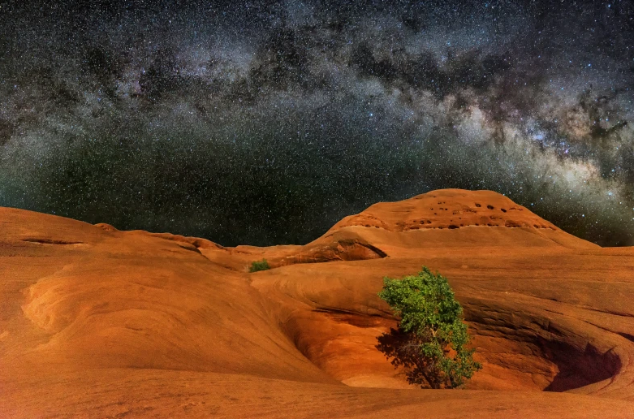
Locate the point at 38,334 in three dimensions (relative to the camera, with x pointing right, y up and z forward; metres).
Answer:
(-8.08, -3.66, 8.84)

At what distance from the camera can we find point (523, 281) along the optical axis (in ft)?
53.5

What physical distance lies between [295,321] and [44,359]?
12.1 meters

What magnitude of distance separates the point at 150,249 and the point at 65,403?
15887 millimetres

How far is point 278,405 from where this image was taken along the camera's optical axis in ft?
19.2

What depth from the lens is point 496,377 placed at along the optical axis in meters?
14.4

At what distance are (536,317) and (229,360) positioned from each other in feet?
45.4

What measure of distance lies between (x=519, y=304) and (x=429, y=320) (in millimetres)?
5442

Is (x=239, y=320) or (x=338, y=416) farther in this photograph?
(x=239, y=320)

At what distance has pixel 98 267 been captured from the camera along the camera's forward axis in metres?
13.3

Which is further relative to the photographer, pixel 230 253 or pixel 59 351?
pixel 230 253

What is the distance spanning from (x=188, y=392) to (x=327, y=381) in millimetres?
5727

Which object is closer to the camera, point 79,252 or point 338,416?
point 338,416

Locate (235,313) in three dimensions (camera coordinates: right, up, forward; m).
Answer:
(-3.61, -4.68, 13.57)

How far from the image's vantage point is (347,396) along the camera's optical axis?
6369 millimetres

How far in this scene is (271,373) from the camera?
910 cm

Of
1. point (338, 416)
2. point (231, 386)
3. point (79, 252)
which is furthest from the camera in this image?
point (79, 252)

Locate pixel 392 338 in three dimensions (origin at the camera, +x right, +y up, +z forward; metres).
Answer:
(4.23, -7.20, 16.93)

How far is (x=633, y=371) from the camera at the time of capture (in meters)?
9.29

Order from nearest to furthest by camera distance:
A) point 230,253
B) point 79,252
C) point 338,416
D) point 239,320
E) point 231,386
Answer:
point 338,416
point 231,386
point 239,320
point 79,252
point 230,253

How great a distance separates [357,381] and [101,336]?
1095cm

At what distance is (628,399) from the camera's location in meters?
7.06

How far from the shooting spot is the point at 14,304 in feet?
33.8
